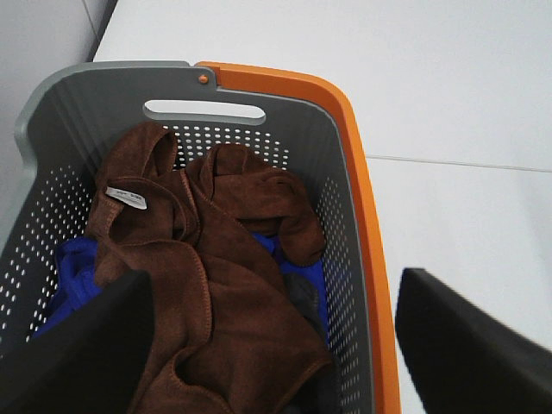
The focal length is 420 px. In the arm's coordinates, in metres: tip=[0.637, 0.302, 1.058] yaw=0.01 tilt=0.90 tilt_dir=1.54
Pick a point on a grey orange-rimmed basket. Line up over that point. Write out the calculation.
Grey orange-rimmed basket: pixel (359, 216)
Where the gripper would land: (252, 387)
Offset right in the image ≈ 0.073 m
Offset up in the image ≈ 0.106 m
Image right, in the arm's axes = (cos(yaw), sin(yaw)) = (cos(0.01), sin(0.01)) = (1.000, 0.010)
Image up, in the arm's axes = (-sin(yaw), cos(yaw)) = (-0.010, 1.000)
Move = offset right × image right + offset up × image up = 0.073 × (1.000, 0.010) + 0.106 × (-0.010, 1.000) = (0.072, 0.107) m
New position = tip + move = (0.637, 0.302) + (0.072, 0.107) = (0.709, 0.409) m
Length of the move = √(0.072² + 0.107²) = 0.129 m
Lined up to begin with (within 0.02 m)? 0.129 ≥ 0.02, so no
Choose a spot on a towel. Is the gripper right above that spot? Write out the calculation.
Towel: pixel (216, 285)
Where the gripper would land: (252, 387)
Offset right in the image ≈ -0.032 m
Offset up in the image ≈ 0.077 m
Image right, in the arm's axes = (cos(yaw), sin(yaw)) = (cos(0.01), sin(0.01)) = (1.000, 0.010)
Image up, in the arm's axes = (-sin(yaw), cos(yaw)) = (-0.010, 1.000)
Move = offset right × image right + offset up × image up = -0.032 × (1.000, 0.010) + 0.077 × (-0.010, 1.000) = (-0.033, 0.077) m
New position = tip + move = (0.637, 0.302) + (-0.033, 0.077) = (0.604, 0.379) m
Length of the move = √((-0.033)² + 0.077²) = 0.084 m
Lined up (within 0.02 m)? 0.084 ≥ 0.02, so no
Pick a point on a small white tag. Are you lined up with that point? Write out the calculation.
Small white tag: pixel (127, 197)
Where the gripper would land: (252, 387)
Offset right in the image ≈ -0.110 m
Offset up in the image ≈ 0.141 m
Image right, in the arm's axes = (cos(yaw), sin(yaw)) = (cos(0.01), sin(0.01)) = (1.000, 0.010)
Image up, in the arm's axes = (-sin(yaw), cos(yaw)) = (-0.010, 1.000)
Move = offset right × image right + offset up × image up = -0.110 × (1.000, 0.010) + 0.141 × (-0.010, 1.000) = (-0.111, 0.140) m
New position = tip + move = (0.637, 0.302) + (-0.111, 0.140) = (0.526, 0.442) m
Length of the move = √((-0.111)² + 0.140²) = 0.179 m
Lined up (within 0.02 m)? 0.179 ≥ 0.02, so no
